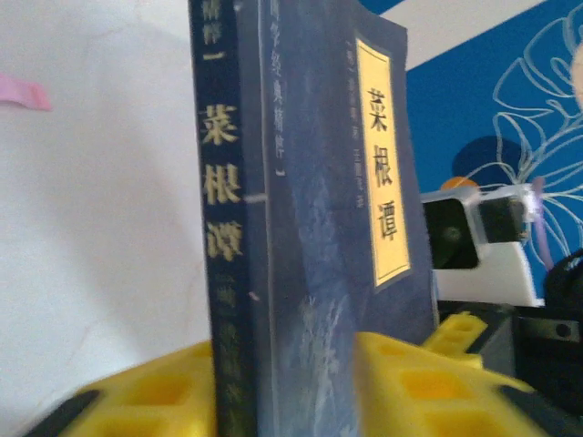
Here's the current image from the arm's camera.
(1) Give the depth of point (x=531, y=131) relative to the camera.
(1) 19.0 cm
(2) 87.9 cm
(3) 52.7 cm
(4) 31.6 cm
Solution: 3
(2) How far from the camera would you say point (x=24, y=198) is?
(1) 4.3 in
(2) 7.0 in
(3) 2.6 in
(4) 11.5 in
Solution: 4
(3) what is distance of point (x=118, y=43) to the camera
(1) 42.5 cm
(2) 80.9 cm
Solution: 1
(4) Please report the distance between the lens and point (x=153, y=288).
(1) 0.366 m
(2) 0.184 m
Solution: 1
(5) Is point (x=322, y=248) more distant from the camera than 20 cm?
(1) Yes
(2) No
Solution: 2
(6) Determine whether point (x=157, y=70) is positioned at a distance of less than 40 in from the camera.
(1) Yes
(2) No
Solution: 1
